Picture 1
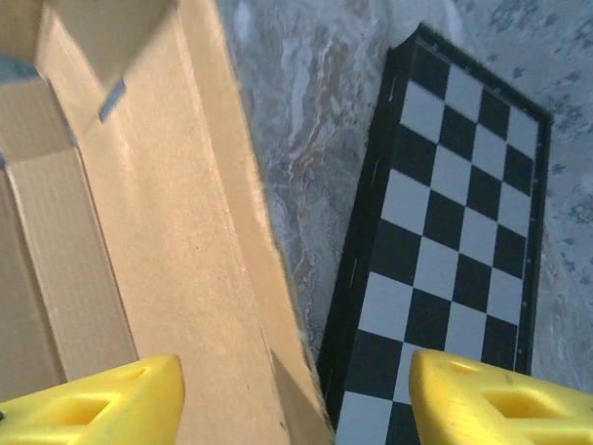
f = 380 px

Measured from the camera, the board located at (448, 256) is 0.30 m away.
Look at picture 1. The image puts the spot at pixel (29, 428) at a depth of 0.06 m.
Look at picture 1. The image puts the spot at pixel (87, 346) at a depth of 0.21 m.
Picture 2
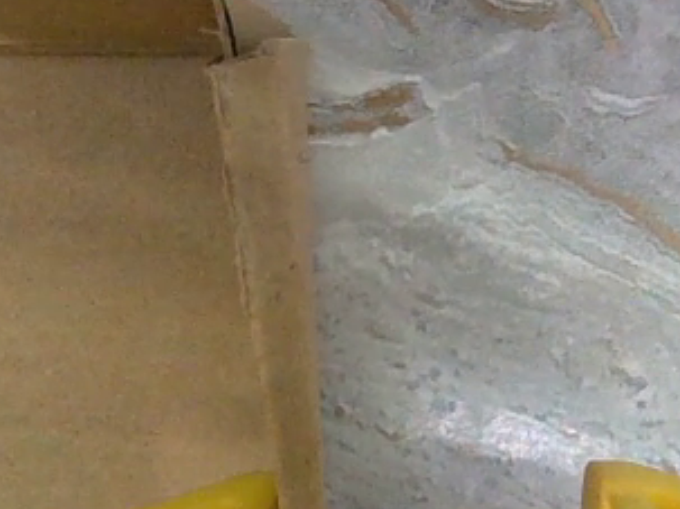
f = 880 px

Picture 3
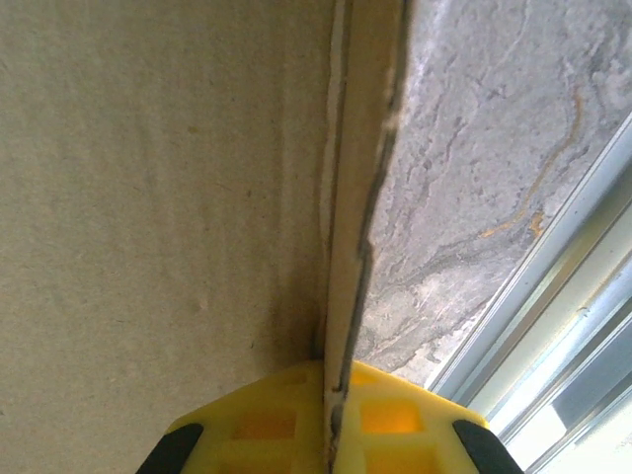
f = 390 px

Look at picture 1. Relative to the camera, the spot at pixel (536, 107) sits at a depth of 0.38 m.
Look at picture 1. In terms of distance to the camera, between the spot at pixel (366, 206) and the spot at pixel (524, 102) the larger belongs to the spot at pixel (524, 102).
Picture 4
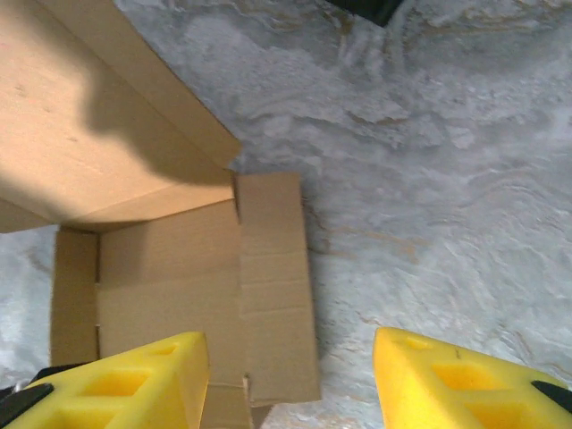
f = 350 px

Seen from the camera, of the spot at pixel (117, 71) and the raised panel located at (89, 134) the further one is the raised panel located at (89, 134).
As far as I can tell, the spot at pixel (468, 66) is 0.20 m from the camera.
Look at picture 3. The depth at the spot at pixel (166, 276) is 0.09 m.
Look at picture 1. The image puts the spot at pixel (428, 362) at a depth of 0.08 m.
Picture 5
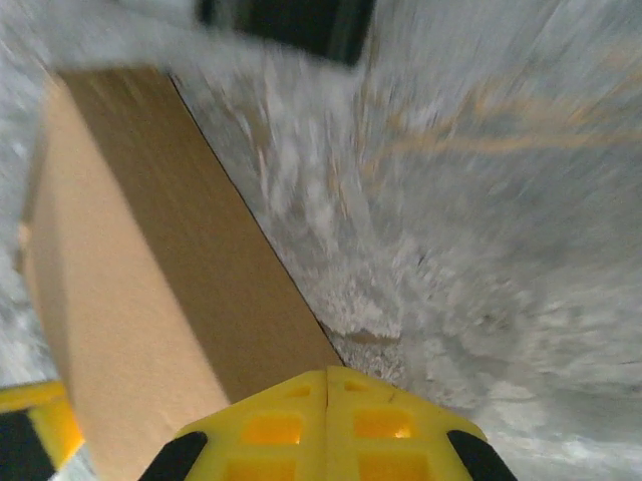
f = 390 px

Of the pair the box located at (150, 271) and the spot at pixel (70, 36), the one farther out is the spot at pixel (70, 36).
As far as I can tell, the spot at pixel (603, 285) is 0.08 m from the camera.
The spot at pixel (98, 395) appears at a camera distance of 0.18 m.
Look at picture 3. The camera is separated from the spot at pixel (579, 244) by 0.12 m.
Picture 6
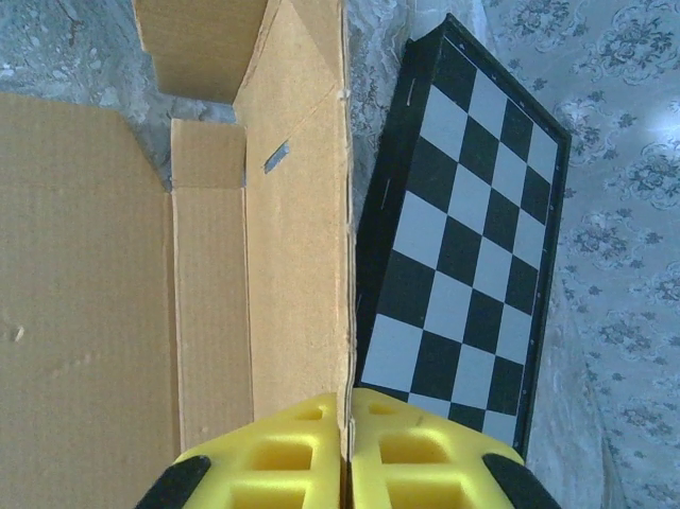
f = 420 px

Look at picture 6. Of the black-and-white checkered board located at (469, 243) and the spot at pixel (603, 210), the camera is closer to the black-and-white checkered board located at (469, 243).
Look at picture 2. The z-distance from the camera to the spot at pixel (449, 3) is 0.11 m.
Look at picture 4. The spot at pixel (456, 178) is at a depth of 0.20 m.
